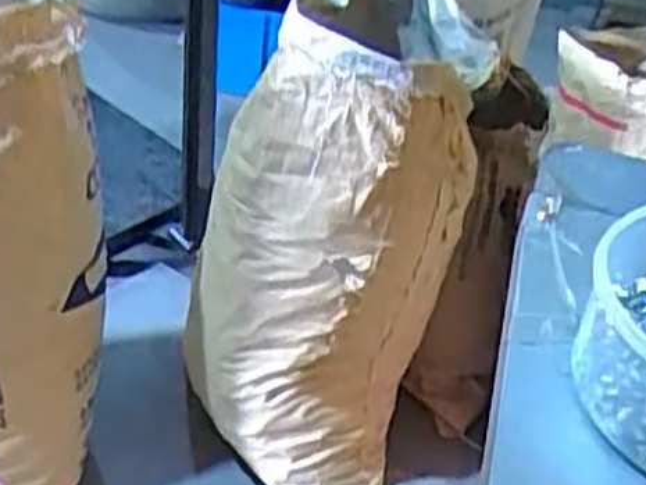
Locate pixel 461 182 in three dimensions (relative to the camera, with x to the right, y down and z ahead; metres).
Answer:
(0.164, -0.070, 1.239)

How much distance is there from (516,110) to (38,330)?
0.75m

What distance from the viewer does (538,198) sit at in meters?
0.63

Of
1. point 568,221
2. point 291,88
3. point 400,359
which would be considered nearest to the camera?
point 568,221

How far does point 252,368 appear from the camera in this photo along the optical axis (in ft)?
4.40

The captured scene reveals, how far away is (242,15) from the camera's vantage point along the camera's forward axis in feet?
6.46

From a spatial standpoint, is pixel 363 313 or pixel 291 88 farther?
pixel 363 313

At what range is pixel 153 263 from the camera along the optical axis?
1.78 metres

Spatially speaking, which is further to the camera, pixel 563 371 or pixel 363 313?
pixel 363 313

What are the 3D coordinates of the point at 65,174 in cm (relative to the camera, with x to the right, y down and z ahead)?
(-28.5, -7.6, 116.9)

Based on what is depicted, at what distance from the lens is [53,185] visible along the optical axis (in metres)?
1.16

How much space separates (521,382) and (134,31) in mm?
1785

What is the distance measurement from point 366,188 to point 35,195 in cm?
36.6

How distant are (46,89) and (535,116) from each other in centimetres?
75.6

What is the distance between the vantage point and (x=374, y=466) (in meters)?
1.49

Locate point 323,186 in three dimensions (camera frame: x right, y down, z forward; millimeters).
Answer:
(0, -64, 1203)

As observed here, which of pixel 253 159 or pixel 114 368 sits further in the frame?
pixel 114 368

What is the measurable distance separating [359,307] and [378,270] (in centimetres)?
6.4

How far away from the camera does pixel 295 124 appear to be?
115.9cm

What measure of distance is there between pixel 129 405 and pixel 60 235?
392mm

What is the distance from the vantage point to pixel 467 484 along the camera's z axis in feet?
4.90

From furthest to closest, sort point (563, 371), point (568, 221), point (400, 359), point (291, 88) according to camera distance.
point (400, 359) → point (291, 88) → point (568, 221) → point (563, 371)

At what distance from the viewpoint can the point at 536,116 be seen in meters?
1.56
